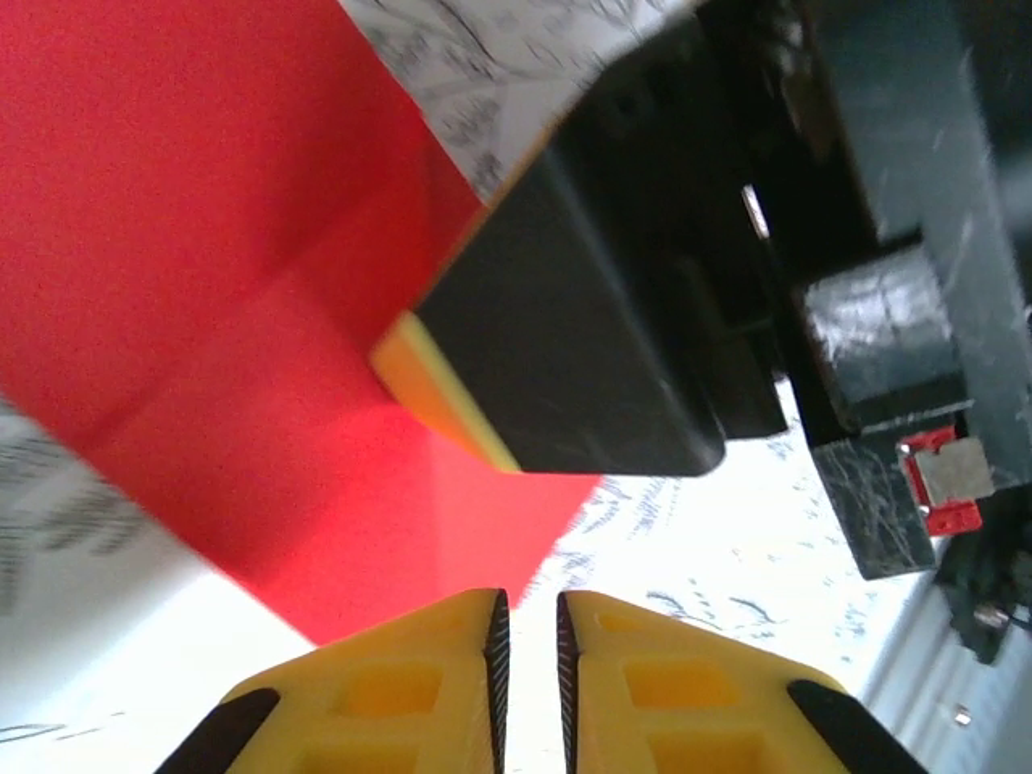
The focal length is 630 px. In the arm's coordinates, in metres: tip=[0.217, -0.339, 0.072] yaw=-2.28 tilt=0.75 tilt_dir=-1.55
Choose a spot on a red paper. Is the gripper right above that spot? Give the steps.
Red paper: at (231, 197)
Going straight down, the gripper lands at: (386, 548)
Gap right in the picture ≈ -0.033 m
Gap up in the picture ≈ 0.073 m
Picture right, in the arm's axes = (cos(yaw), sin(yaw)) = (cos(-2.28), sin(-2.28)) = (-0.651, -0.759)
Picture up, in the arm's axes = (-sin(yaw), cos(yaw)) = (0.759, -0.651)
Move = gap right * picture right + gap up * picture up = -0.033 * (-0.651, -0.759) + 0.073 * (0.759, -0.651) = (0.077, -0.022) m
New position = tip + move = (0.217, -0.339) + (0.077, -0.022) = (0.294, -0.361) m
Length of the move = sqrt(0.077^2 + (-0.022)^2) = 0.080 m
Lined up (within 0.02 m)? 0.080 >= 0.02, so no
